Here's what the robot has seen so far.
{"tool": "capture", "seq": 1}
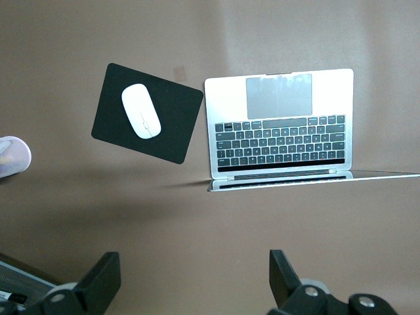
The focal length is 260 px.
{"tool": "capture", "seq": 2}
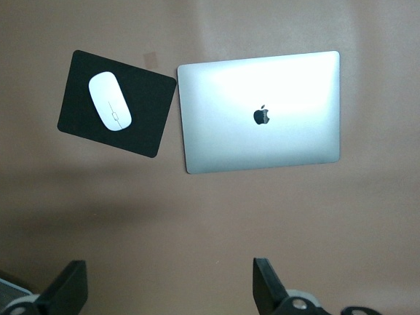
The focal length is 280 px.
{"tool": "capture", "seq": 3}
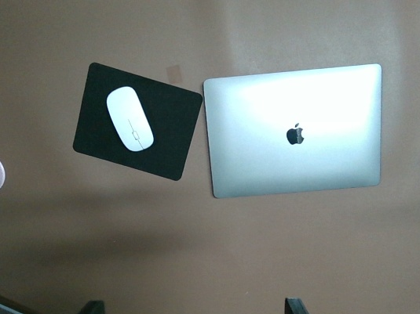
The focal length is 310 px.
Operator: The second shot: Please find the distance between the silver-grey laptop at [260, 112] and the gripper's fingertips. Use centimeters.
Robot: 43.1
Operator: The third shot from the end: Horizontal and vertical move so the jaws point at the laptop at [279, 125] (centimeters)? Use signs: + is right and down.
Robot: 15.1, -10.2
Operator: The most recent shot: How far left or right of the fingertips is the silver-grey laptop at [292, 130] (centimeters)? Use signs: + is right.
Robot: 14.4
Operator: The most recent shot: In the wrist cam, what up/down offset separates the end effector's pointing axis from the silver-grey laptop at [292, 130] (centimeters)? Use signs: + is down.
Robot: -13.7
